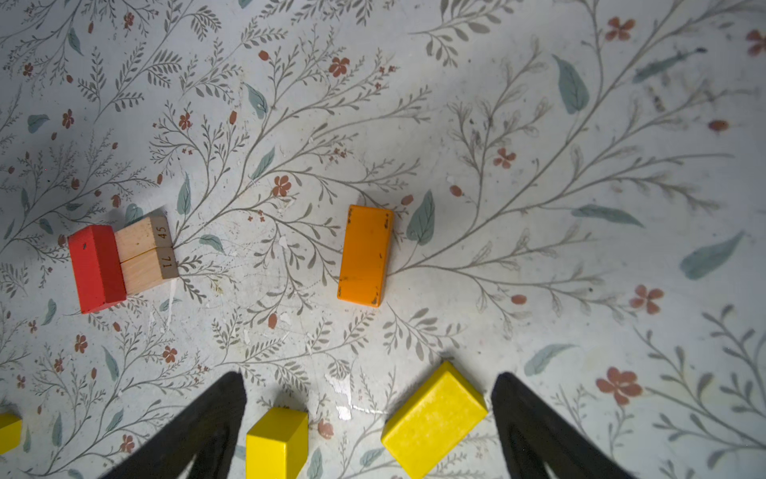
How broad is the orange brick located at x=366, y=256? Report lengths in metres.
0.03
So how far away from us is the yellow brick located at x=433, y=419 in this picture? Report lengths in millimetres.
158
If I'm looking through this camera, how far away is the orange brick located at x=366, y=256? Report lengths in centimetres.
17
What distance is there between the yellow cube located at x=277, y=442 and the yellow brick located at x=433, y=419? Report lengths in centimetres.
10
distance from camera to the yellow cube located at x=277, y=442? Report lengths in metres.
0.17
